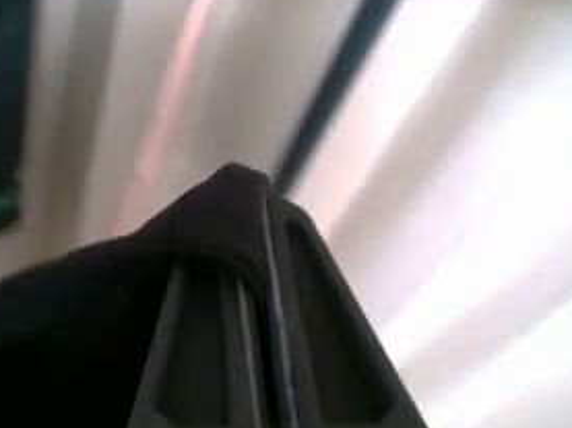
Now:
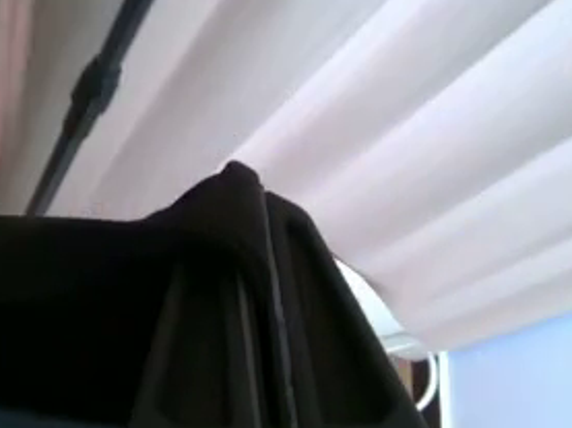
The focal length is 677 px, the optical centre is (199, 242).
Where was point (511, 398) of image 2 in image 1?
out of view
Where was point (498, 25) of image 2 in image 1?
out of view
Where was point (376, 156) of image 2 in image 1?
[511, 367]
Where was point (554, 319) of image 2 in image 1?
out of view
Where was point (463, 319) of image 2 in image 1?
out of view
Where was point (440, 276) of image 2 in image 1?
out of view
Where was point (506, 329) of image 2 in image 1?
out of view
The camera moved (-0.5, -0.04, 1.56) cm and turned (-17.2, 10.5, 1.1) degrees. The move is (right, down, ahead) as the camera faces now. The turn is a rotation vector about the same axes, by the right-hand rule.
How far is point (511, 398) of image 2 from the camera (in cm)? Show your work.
Same point in image 1: out of view, so can't triangulate
Estimated depth ≈ 133.7 cm
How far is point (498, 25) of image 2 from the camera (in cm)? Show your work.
Same point in image 1: out of view, so can't triangulate
Estimated depth ≈ 69.8 cm
